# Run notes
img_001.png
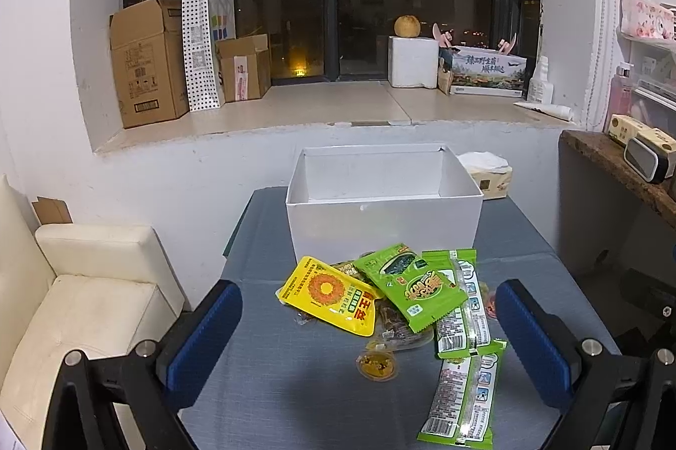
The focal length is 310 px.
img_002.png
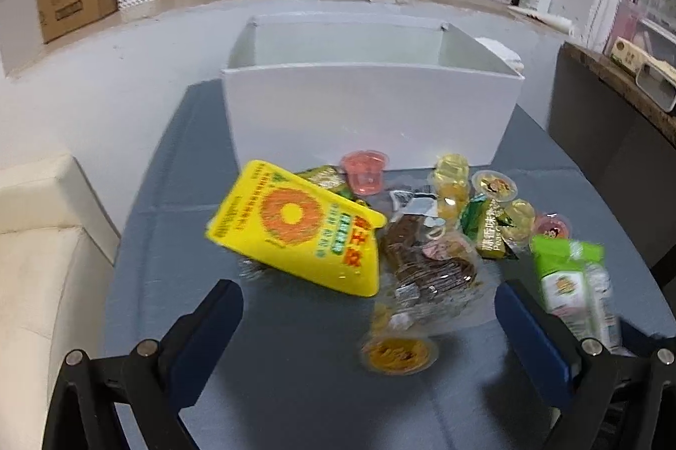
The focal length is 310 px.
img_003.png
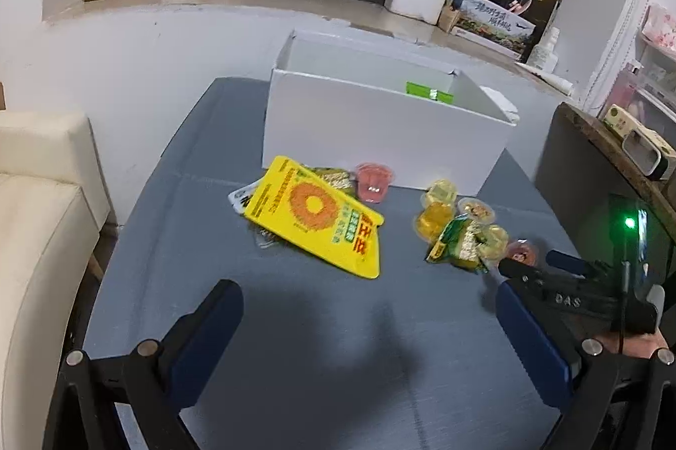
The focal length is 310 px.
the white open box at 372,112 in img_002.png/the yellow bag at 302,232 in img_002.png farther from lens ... white open box
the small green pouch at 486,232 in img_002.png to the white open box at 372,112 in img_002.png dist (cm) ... 14.4
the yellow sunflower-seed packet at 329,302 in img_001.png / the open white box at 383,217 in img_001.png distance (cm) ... 14.0
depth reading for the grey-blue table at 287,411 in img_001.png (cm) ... 26.6
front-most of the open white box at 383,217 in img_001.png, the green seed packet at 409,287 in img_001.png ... green seed packet
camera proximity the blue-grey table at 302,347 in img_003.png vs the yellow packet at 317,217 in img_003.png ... blue-grey table
